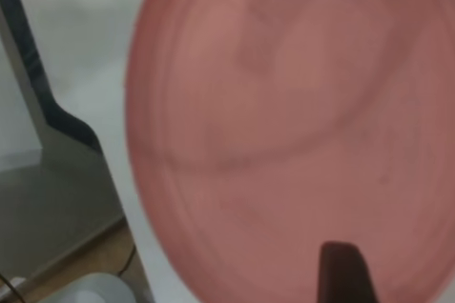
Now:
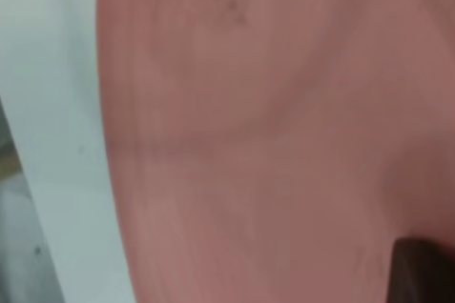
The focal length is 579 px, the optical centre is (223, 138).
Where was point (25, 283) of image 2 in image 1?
out of view
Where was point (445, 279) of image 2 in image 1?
on the gripper
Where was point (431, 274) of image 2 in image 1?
on the gripper
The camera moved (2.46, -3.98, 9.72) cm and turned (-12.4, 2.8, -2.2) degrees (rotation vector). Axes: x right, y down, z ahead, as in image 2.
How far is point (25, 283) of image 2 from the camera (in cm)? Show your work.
Match in image 1: out of view, so can't triangulate
Depth by eye ≈ 68.0 cm
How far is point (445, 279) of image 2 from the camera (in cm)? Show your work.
Match in image 1: it moves with the camera, so can't triangulate
Depth by eye ≈ 10.5 cm
